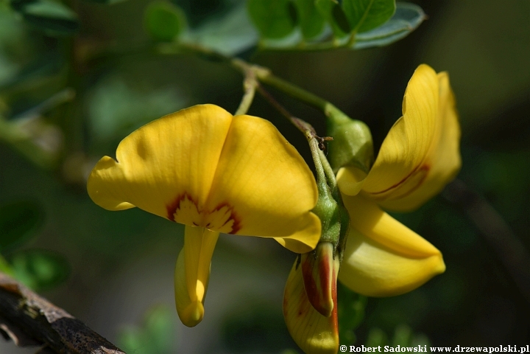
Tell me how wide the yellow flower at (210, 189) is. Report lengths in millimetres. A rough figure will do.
18 mm
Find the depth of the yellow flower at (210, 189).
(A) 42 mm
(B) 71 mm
B
